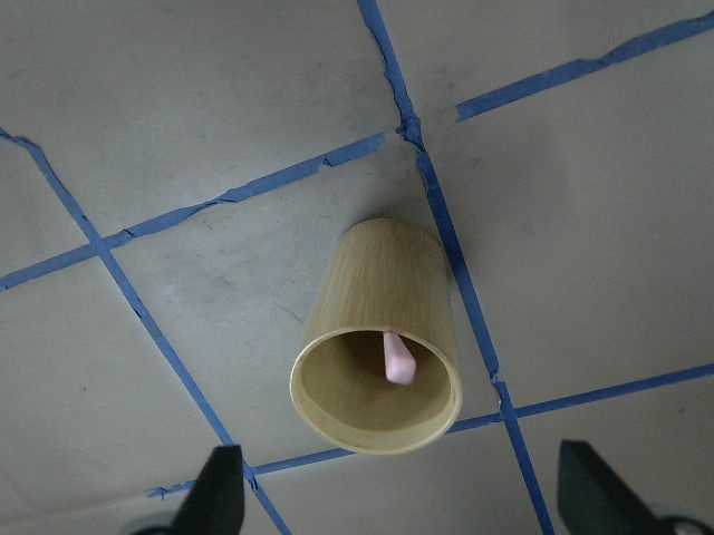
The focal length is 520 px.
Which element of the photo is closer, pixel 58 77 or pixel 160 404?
pixel 58 77

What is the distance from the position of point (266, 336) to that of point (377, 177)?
0.154 metres

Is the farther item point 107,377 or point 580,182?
point 107,377

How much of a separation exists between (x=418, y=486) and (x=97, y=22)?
1.407 feet

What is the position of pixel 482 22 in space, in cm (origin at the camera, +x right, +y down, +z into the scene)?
(6.6, -13.4, 28.6)

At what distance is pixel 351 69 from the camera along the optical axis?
303 millimetres

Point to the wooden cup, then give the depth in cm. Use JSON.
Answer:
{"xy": [378, 294], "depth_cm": 25.5}

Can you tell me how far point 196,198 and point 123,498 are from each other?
338 mm

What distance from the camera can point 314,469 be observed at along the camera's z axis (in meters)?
0.462

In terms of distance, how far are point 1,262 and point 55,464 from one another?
0.219 metres

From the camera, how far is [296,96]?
313 mm

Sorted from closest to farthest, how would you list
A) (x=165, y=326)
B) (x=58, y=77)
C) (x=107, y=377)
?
(x=58, y=77) < (x=165, y=326) < (x=107, y=377)

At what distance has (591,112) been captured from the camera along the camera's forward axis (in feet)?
0.991

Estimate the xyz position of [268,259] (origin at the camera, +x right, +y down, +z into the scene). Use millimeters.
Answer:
(-68, -4, 367)

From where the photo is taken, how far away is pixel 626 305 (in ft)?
1.175

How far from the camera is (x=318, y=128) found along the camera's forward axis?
1.054 ft

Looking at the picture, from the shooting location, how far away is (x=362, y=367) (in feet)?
1.043

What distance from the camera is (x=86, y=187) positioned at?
35.4cm

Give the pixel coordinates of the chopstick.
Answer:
(396,359)
